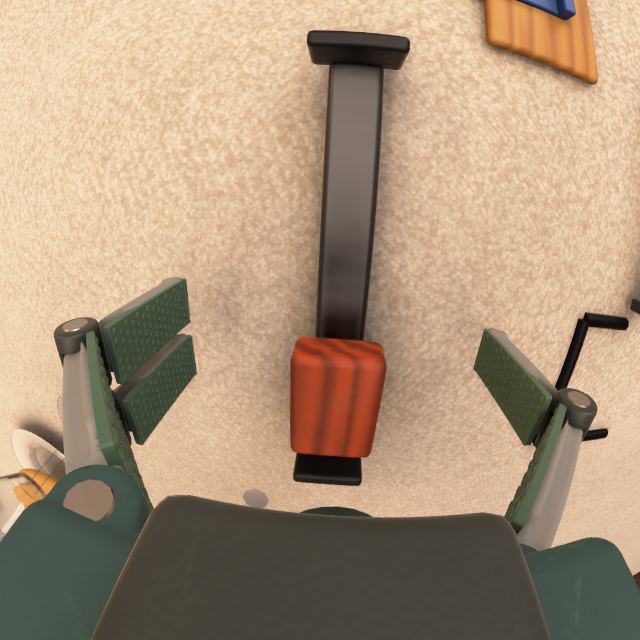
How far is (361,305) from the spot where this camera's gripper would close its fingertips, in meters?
0.027

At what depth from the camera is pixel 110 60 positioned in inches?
5.95

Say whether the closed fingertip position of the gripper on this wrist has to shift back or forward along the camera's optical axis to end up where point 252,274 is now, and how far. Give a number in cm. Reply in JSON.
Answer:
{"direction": "forward", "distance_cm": 3.3}

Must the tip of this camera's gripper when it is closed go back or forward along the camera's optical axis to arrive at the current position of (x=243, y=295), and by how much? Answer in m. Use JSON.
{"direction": "forward", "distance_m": 0.039}

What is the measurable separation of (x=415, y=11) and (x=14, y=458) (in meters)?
0.752

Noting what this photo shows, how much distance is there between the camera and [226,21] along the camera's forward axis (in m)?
0.143

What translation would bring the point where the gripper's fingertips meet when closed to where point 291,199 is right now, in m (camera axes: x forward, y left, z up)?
(0.013, 0.026, 0.084)

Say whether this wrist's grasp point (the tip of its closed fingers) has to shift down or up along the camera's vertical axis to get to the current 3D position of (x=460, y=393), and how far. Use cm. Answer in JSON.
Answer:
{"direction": "down", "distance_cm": 4.4}

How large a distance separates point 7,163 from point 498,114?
0.400m

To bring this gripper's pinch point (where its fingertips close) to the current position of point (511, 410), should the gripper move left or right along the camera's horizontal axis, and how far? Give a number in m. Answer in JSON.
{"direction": "right", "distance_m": 0.080}

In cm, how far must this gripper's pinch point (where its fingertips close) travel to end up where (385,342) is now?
5.3

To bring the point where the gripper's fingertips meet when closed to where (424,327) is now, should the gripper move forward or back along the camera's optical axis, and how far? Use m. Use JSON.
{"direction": "forward", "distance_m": 0.033}

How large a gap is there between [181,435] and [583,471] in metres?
0.431

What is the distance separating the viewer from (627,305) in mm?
188

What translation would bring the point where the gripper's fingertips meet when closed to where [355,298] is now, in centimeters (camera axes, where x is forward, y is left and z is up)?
(0.9, -1.2, 2.3)

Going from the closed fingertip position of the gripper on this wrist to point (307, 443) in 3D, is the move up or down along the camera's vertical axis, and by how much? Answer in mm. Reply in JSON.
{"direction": "down", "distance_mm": 62}

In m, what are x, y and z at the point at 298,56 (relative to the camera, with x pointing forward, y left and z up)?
(0.153, 0.013, 0.159)

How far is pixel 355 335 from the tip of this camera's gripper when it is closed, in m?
0.022

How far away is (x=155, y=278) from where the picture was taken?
0.213m

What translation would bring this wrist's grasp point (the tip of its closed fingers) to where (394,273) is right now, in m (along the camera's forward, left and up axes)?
(0.021, -0.037, 0.039)
